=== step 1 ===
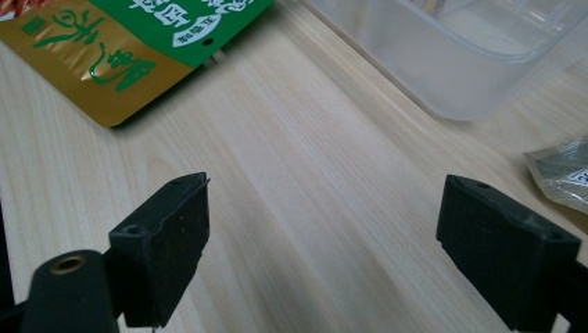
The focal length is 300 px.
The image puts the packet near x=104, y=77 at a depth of 181 millimetres.
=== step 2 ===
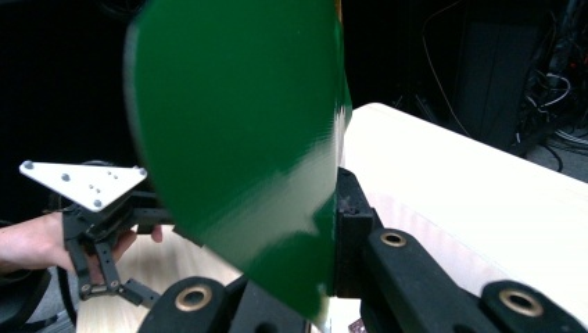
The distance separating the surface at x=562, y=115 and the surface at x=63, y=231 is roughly 1846 millimetres.
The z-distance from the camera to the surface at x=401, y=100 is 1453 millimetres.
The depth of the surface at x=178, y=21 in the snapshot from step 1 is 206 millimetres.
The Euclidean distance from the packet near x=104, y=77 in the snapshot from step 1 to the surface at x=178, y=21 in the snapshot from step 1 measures 62 millimetres.
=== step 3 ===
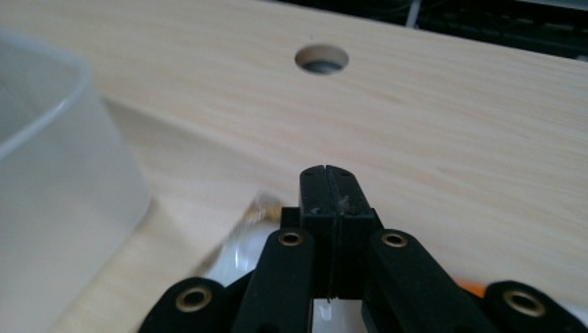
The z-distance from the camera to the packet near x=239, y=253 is 169 millimetres.
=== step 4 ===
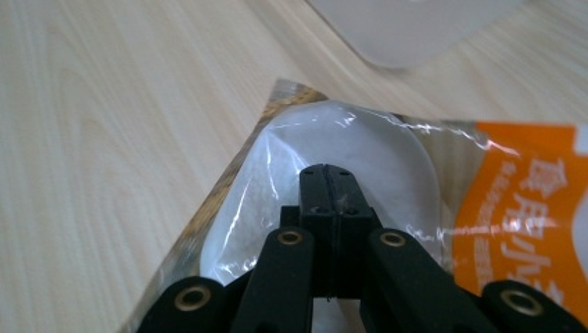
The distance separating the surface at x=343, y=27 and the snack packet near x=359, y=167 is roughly 93 millimetres.
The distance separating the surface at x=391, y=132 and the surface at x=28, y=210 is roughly 173 millimetres.
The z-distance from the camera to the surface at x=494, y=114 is 146 millimetres.
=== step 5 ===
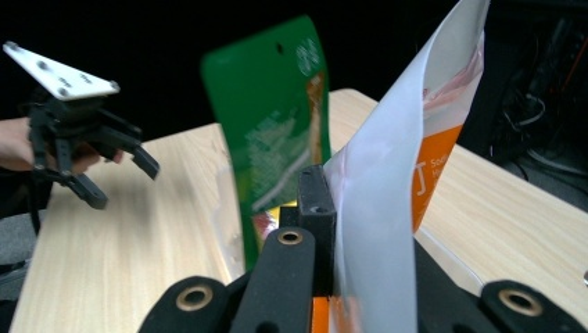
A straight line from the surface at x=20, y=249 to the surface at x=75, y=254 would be 1221 millimetres long.
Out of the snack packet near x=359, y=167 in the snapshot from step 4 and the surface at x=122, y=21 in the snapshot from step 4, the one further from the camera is the surface at x=122, y=21 in the snapshot from step 4.
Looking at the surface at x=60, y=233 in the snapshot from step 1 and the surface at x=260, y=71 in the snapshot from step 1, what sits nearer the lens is the surface at x=60, y=233 in the snapshot from step 1.
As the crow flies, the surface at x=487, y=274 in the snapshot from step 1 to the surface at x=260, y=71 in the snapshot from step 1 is 162 millimetres.
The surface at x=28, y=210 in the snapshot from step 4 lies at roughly 144 millimetres from the camera.
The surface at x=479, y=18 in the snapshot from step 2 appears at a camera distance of 1106 millimetres.
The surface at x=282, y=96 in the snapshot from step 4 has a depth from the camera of 159 millimetres.
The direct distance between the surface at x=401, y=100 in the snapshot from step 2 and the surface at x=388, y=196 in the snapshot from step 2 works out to 1283 millimetres.
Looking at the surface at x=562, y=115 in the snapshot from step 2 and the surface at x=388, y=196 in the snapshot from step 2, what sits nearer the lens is the surface at x=388, y=196 in the snapshot from step 2.
